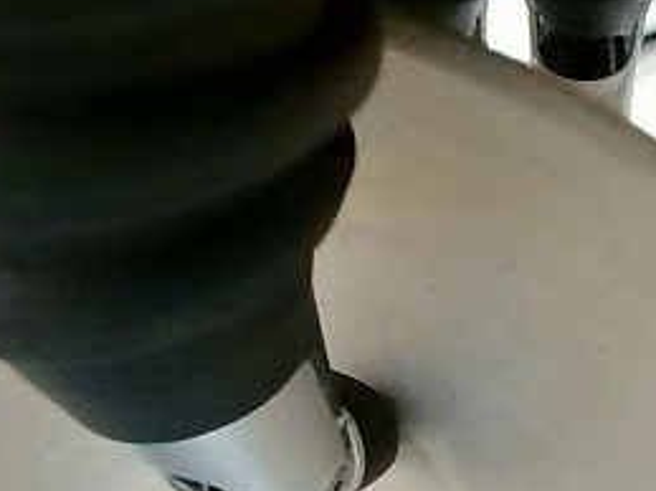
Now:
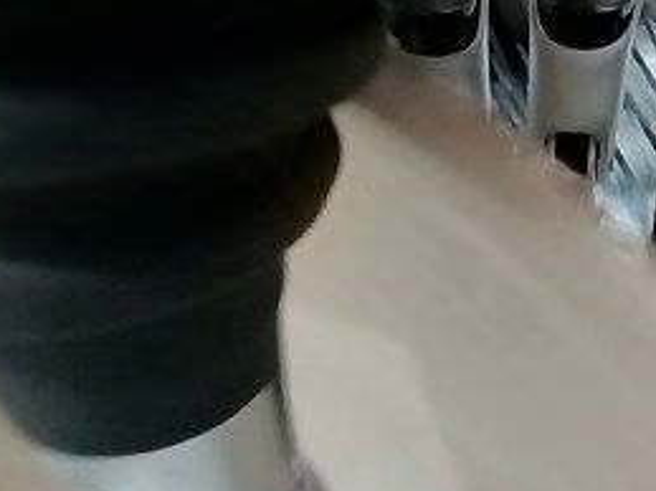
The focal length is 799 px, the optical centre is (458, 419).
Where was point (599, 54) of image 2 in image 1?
moved
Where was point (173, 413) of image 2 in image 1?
on the gripper
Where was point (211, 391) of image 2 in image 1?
on the gripper
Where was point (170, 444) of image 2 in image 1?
on the gripper
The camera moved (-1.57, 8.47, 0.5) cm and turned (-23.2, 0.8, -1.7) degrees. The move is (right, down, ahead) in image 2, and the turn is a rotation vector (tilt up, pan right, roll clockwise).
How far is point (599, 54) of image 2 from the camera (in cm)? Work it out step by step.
Match in image 1: it moved, so can't triangulate
Depth ≈ 13.2 cm
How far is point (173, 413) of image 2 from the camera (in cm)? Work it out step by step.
Match in image 1: it moves with the camera, so can't triangulate
Depth ≈ 7.5 cm
